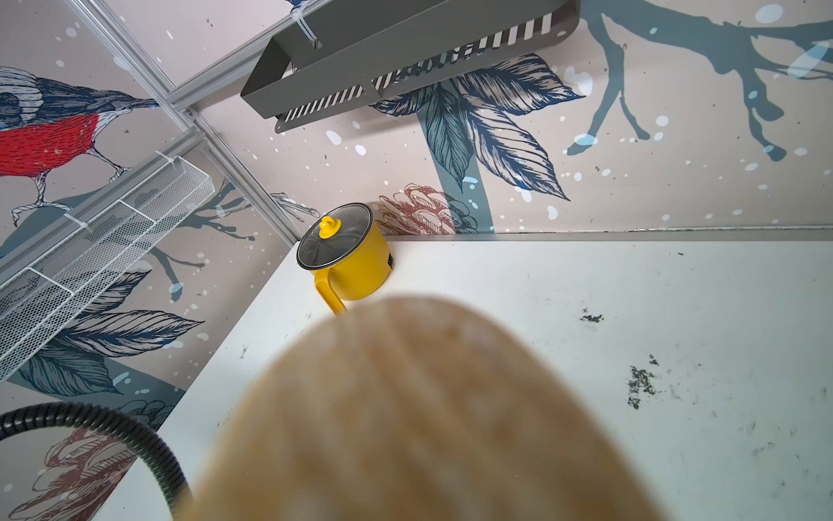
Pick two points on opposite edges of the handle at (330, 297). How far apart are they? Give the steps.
Actual size ≈ 8.6 cm
Edge pixels: (319, 270), (337, 314)
Size in pixels = √((337 − 319)² + (314 − 270)²) = 48 px
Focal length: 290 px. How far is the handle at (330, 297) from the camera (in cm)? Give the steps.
Depth = focal length × actual size / size in pixels = 290 × 8.6 / 48 = 52.0 cm
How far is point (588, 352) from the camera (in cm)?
38.8
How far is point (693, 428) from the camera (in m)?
0.306
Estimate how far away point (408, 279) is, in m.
0.602
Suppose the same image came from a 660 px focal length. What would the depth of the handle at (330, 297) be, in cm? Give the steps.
Depth = focal length × actual size / size in pixels = 660 × 8.6 / 48 = 118.2 cm
